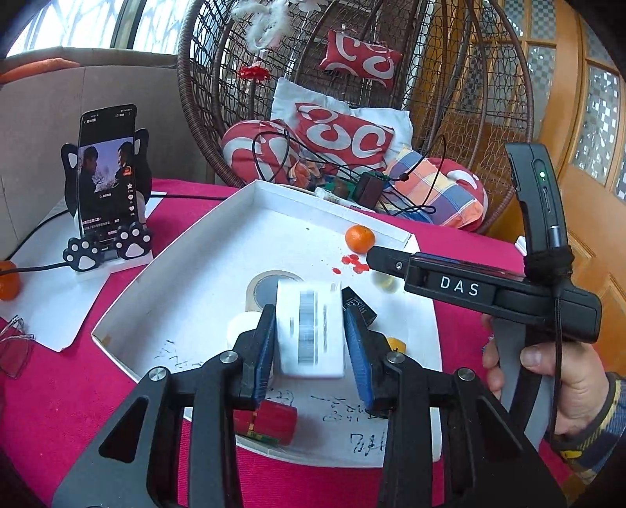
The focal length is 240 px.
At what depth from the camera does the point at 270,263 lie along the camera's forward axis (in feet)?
0.874

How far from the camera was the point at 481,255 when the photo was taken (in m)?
0.434

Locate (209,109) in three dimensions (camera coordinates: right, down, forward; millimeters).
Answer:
(-230, -336, 446)

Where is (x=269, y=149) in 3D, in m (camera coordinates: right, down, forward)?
(-0.074, -0.196, 0.410)

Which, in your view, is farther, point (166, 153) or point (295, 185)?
point (166, 153)

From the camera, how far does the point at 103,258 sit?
18.1 cm

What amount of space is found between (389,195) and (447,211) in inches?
7.45

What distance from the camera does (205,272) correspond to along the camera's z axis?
0.231m

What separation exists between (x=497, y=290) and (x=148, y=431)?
0.143 meters

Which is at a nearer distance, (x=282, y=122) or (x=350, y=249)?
(x=350, y=249)

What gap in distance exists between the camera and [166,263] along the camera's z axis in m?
0.188

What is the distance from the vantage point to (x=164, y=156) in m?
0.567

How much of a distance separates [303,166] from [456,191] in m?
0.388

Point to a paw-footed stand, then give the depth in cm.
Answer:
[135,244], 19.6 cm

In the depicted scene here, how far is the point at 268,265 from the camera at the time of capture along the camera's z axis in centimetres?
26.4

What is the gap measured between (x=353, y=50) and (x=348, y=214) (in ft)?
2.590

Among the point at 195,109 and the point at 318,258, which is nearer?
the point at 318,258

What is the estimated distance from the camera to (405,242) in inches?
13.30
